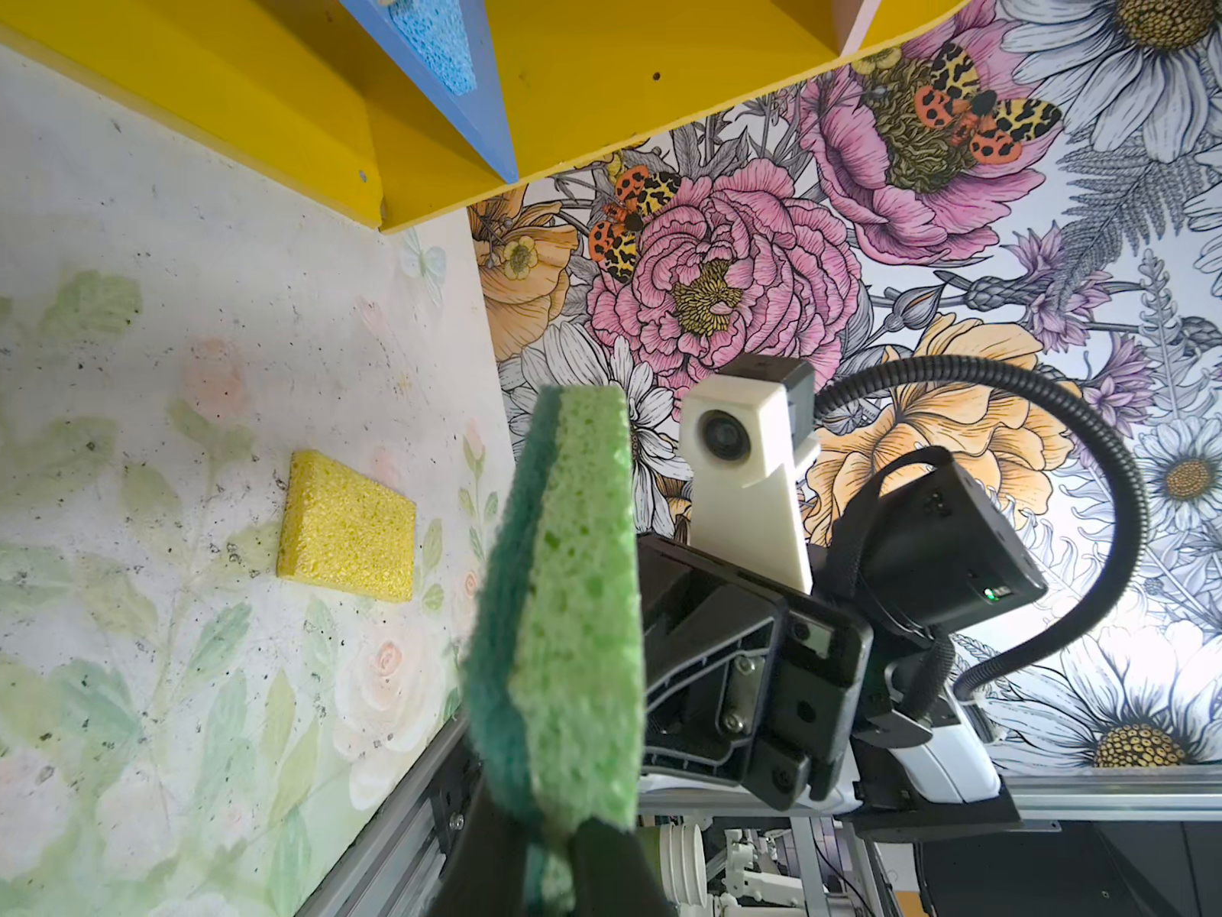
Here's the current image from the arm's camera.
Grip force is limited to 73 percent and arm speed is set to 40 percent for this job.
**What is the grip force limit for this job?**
73 percent

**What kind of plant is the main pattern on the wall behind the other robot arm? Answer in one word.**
Flowers

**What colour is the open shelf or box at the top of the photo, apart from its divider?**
Bright yellow

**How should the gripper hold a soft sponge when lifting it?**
Grip it gently across its narrow sides so it doesn't get squashed too much or slip.

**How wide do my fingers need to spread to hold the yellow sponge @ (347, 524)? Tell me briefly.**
About 7.7 cm.

